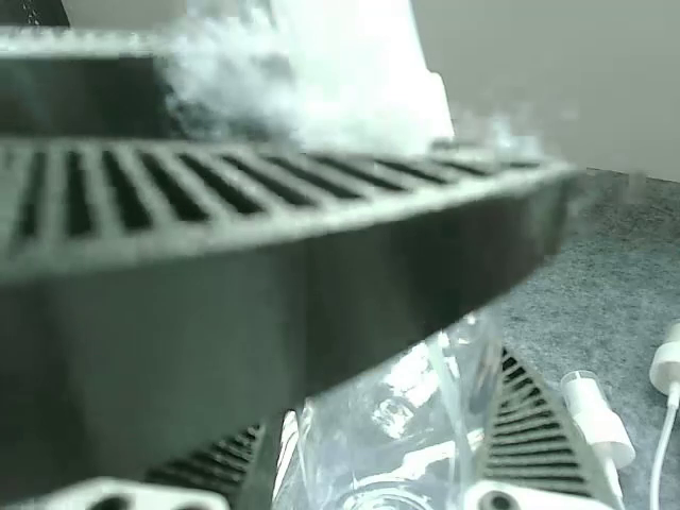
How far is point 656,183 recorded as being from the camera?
399mm

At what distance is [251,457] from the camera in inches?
3.44

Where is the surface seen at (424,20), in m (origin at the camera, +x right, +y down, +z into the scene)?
(0.064, -0.211, 0.431)

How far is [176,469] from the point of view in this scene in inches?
3.21

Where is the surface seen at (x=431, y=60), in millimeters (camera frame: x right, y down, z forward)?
(74, -183, 449)

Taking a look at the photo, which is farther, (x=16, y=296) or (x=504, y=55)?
(x=504, y=55)

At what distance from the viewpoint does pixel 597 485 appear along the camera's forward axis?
0.076 metres

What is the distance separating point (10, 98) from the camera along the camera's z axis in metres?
0.069

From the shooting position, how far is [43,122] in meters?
0.072

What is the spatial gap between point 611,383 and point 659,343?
0.044 m

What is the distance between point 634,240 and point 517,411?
0.302 m

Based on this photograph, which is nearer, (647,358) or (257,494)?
(257,494)

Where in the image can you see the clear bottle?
(398, 413)

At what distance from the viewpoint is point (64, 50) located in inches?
2.76

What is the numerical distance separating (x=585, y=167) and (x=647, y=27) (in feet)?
0.392

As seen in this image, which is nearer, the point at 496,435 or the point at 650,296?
the point at 496,435

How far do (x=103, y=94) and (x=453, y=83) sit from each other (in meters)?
0.422

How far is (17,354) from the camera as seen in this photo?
0.104 ft
